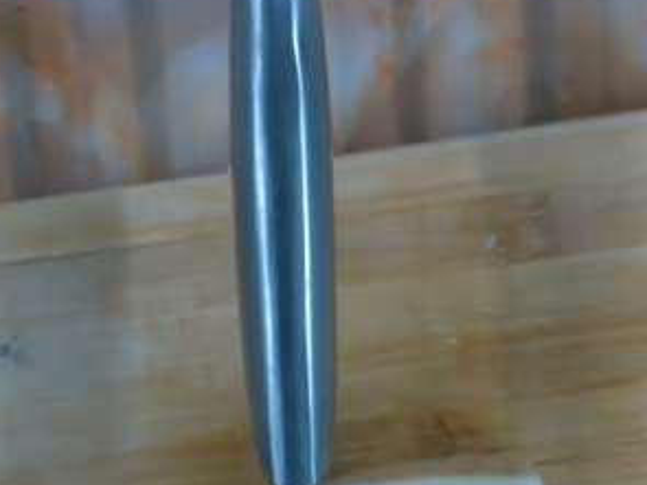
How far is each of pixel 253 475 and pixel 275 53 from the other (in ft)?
0.544

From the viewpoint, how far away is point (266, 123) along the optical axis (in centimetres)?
16.0

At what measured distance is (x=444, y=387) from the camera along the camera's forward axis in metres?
0.293

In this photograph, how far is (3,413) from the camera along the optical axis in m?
0.291

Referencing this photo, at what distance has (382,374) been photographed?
0.960 ft

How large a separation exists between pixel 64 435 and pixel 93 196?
0.235 ft

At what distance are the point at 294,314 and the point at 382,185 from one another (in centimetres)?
13.3

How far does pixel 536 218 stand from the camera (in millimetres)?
293

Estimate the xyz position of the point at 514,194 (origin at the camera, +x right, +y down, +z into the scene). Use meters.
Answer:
(0.056, -0.014, 0.293)

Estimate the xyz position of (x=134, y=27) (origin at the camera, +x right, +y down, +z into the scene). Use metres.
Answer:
(-0.058, -0.065, 0.307)

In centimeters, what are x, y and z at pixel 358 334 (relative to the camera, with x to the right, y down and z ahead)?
(1.0, 2.7, 29.2)

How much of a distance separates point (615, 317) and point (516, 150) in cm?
5.7

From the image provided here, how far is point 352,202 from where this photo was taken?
0.292 metres

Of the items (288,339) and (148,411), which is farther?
(148,411)

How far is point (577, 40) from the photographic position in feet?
1.012

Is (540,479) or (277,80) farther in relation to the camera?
(540,479)

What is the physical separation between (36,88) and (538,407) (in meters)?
0.180

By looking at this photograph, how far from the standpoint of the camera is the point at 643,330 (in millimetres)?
293

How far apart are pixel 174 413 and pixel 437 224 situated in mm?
96

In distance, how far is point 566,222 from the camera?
0.293m

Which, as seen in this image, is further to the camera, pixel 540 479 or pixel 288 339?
pixel 540 479
